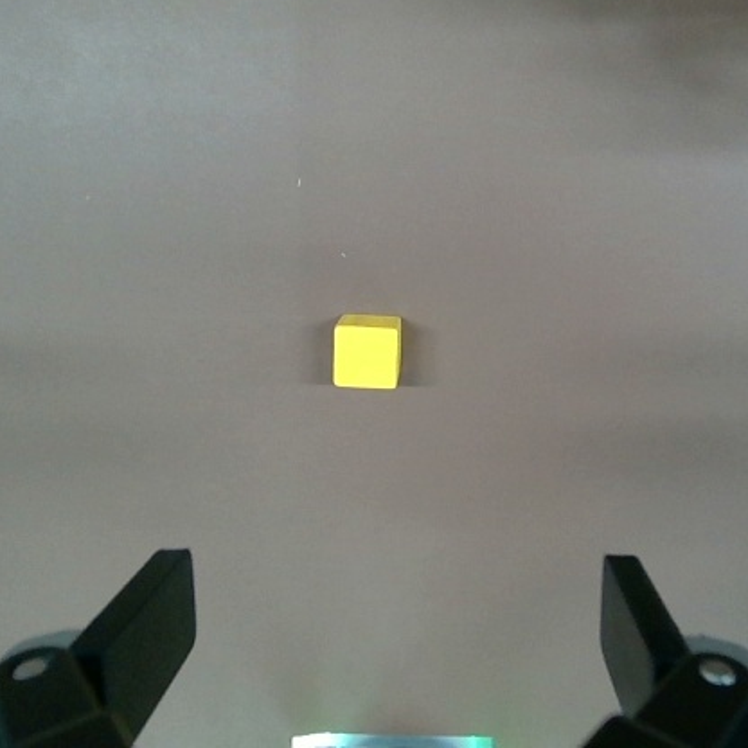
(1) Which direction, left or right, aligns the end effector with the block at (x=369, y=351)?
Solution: Left.
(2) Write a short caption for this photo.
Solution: Yellow block between open gripper fingers
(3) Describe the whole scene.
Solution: A small yellow block sits alone on a plain grey-brown surface, with soft shadows on either side of it. Two black gripper fingers reach in from the bottom corners, and a shiny, pale blue-green edge shows at the bottom between them.
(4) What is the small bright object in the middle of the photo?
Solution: It is a yellow cube-shaped block.
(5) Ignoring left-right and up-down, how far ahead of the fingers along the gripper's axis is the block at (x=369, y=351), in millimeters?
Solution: 378 mm.
